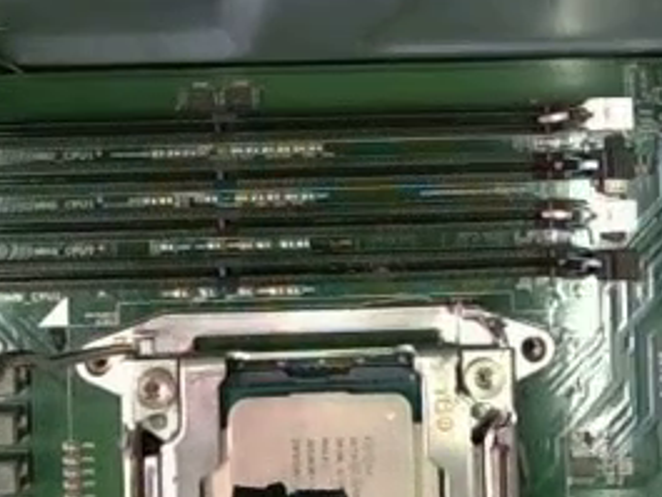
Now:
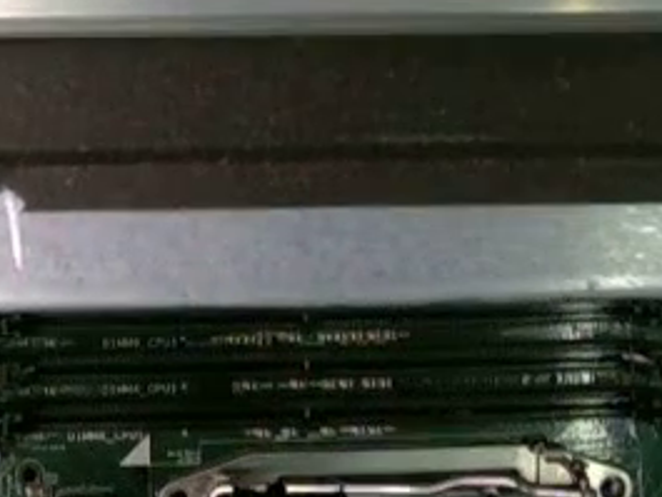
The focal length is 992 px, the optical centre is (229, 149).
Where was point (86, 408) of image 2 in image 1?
[2, 269]
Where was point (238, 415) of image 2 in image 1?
[156, 276]
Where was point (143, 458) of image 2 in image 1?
[61, 319]
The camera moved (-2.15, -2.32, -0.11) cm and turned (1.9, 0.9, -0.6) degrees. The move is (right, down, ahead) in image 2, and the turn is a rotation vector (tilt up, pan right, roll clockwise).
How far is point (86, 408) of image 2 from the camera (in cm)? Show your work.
In image 1: (2, 269)
Lens distortion: small
Without the rotation = (2, 269) rotated by (-1.9, -0.9, 0.6) degrees = (-17, 301)
Parallax in y = 301 − 408 = -107 px
Pixels from centre = 301 − 149 = 152 px
Depth = (focal length × move down − pixels from centre × move ahead) ÷ parallax = (992 × (-2.32) − 152 × (-0.11)) ÷ (-107) = (-2301.44 − (-16.72)) ÷ (-107) = -2284.72 ÷ (-107) = 21.4 cm
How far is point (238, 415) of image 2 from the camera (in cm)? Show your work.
In image 1: (156, 276)
Lens distortion: small
Without the rotation = (156, 276) rotated by (-1.9, -0.9, 0.6) degrees = (138, 309)
Parallax in y = 309 − 415 = -106 px
Pixels from centre = 309 − 149 = 160 px
Depth = (focal length × move down − pixels from centre × move ahead) ÷ parallax = (992 × (-2.32) − 160 × (-0.11)) ÷ (-106) = (-2301.44 − (-17.6)) ÷ (-106) = -2283.84 ÷ (-106) = 21.5 cm
